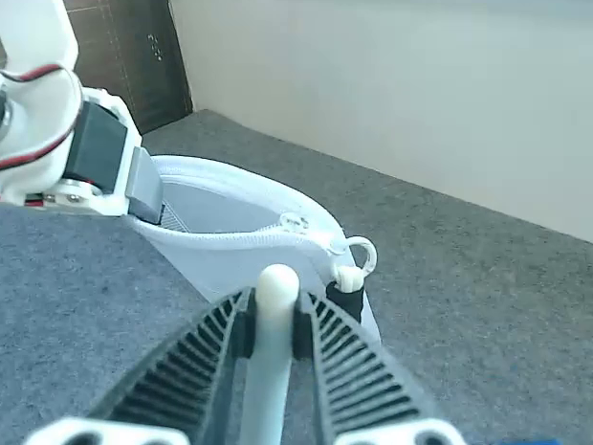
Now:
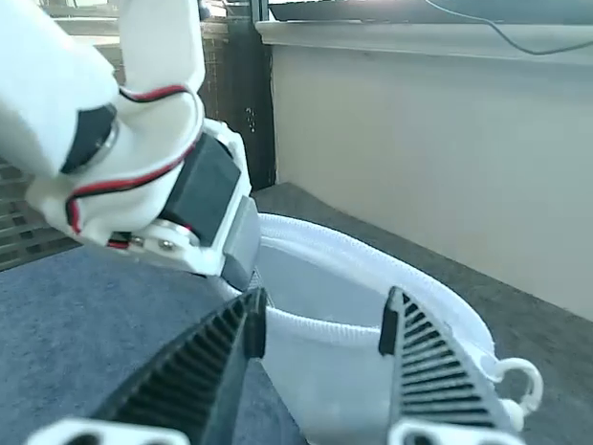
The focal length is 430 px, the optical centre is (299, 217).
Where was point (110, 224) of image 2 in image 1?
[23, 189]
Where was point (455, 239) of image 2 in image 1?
[363, 148]
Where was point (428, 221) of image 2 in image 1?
[338, 134]
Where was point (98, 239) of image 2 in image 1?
[16, 202]
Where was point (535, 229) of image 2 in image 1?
[426, 130]
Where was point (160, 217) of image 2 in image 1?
[63, 177]
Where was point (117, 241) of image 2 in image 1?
[32, 200]
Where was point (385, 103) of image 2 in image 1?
[286, 21]
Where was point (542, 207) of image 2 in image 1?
[430, 110]
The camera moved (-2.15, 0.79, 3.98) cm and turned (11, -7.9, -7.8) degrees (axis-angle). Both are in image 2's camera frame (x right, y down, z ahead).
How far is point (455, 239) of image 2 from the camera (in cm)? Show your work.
Same point in image 1: (363, 148)
Lens distortion: small
Corrected for the turn = (363, 148) rotated by (-11, 7.9, 7.8) degrees = (428, 244)
Shift in x = 428 - 455 = -27 px
Pixels from centre = 428 - 299 = 129 px
Depth = (focal length * move right - pixels from centre * move ahead) / shift = (430 * (-2.15) - 129 * 3.98) / (-27) = (-924.5 - 513.42) / (-27) = -1437.92 / (-27) = 53.3 cm
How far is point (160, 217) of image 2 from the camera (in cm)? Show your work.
Same point in image 1: (63, 177)
Lens distortion: small
Corrected for the turn = (63, 177) rotated by (-11, 7.9, 7.8) degrees = (138, 234)
Shift in x = 138 - 160 = -22 px
Pixels from centre = 138 - 299 = -161 px
Depth = (focal length * move right - pixels from centre * move ahead) / shift = (430 * (-2.15) - (-161) * 3.98) / (-22) = (-924.5 - (-640.78)) / (-22) = -283.72 / (-22) = 12.9 cm
